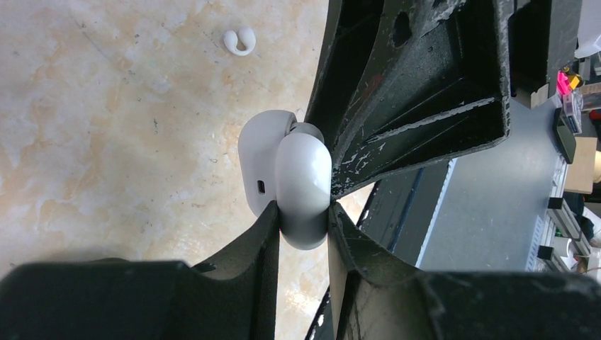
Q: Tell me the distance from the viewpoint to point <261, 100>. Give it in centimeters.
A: 28.4
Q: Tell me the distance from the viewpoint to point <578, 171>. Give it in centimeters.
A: 211.6
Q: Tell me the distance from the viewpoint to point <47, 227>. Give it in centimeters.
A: 19.4
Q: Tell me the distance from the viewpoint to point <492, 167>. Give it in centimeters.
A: 54.4
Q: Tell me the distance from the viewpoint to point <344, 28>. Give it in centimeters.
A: 12.4
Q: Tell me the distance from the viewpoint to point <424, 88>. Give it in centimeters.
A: 11.3
